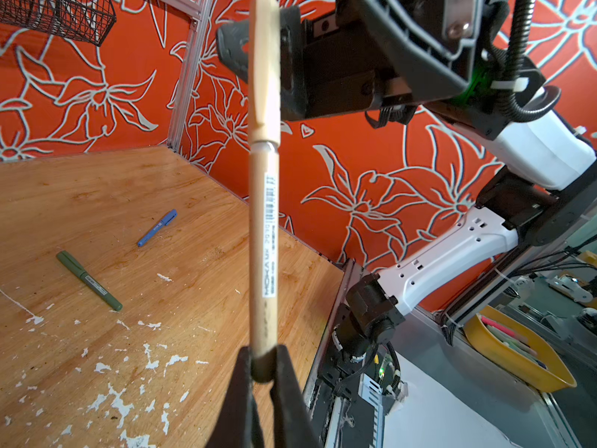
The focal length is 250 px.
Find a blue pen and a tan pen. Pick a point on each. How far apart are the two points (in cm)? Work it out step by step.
Blue pen: pixel (171, 215), depth ≈ 58.4 cm
Tan pen: pixel (263, 131), depth ≈ 9.3 cm
Offset across the image ≈ 21.5 cm
Depth offset = 58.4 − 9.3 = 49.1 cm
Distance = √(offset across the image² + depth offset²) = √(21.5² + 49.1²) = 53.6 cm
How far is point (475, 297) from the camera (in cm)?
63.1
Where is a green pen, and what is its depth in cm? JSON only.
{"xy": [64, 257], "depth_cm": 40.1}
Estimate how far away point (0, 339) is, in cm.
29.9
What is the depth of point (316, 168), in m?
0.744
